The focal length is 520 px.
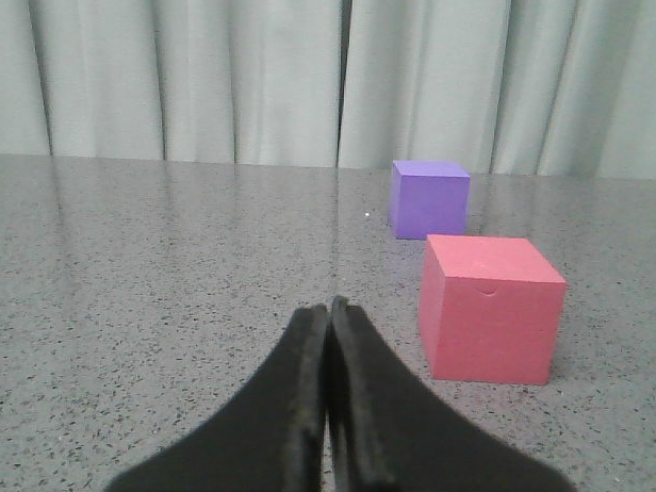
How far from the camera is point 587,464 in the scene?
23.0cm

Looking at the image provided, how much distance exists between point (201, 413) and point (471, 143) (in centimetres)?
56.4

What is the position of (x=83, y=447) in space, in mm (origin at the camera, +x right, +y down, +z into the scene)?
(-104, 85, 228)

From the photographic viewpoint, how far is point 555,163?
0.717 metres

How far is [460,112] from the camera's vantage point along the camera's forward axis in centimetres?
69.1

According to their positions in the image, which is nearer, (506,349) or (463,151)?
(506,349)

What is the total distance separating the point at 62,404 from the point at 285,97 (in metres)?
0.526

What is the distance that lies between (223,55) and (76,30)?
189 mm

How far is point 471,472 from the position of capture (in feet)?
0.201

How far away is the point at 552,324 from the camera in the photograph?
266 mm

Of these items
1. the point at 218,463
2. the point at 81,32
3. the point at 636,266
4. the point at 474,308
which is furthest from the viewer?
the point at 81,32

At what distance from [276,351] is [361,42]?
0.631m

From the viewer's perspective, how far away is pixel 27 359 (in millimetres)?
285

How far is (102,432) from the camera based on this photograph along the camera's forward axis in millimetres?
237

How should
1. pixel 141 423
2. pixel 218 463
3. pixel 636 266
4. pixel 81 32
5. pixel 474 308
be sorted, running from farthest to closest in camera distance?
pixel 81 32
pixel 636 266
pixel 474 308
pixel 141 423
pixel 218 463

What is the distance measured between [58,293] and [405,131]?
0.514m

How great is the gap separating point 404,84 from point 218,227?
36.2cm

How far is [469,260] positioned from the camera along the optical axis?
27.8 centimetres

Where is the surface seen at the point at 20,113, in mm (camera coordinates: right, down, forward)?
(-410, -177, 695)

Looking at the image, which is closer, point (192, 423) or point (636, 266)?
point (192, 423)

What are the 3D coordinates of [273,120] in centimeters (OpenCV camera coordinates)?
(-7.5, -17.2, 70.9)

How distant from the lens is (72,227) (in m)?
0.473

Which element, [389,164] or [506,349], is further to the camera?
[389,164]
